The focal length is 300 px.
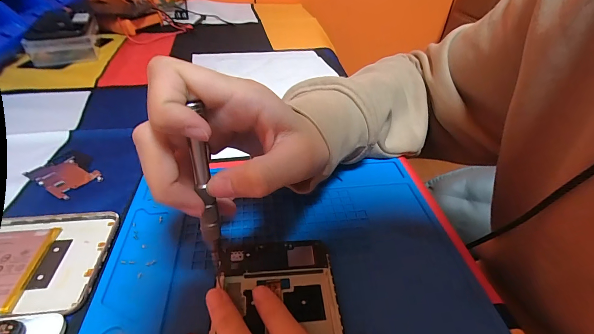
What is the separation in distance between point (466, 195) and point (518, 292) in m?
0.285

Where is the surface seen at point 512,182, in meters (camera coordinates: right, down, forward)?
(0.206, 0.014, 0.287)

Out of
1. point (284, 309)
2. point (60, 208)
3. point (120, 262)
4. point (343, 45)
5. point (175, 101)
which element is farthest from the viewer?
point (343, 45)

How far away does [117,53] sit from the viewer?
19.64 inches

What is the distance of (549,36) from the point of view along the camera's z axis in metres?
0.207

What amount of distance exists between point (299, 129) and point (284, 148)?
0.019m

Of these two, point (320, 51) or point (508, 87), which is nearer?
point (508, 87)

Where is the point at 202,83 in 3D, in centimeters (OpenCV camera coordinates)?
(-4.1, -3.6, 13.1)

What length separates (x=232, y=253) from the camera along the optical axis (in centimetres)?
19.2

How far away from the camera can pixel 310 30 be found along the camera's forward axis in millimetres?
737

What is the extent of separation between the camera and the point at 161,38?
1.819 feet

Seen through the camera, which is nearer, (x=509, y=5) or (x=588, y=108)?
(x=588, y=108)

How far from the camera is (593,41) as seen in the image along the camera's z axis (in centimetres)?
19.2

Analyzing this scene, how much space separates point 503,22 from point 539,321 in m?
0.257

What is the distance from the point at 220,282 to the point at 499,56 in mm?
283

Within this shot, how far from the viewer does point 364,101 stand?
24.4 centimetres

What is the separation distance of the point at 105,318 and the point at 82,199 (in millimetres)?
112

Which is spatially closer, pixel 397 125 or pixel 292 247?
pixel 292 247

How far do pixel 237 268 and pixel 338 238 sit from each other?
7.3cm

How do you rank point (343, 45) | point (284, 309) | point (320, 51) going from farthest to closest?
point (343, 45) > point (320, 51) > point (284, 309)

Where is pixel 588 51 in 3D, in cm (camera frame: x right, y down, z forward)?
(18.9, -7.5, 19.5)

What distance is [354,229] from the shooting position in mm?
220

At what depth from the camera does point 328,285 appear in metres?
0.179
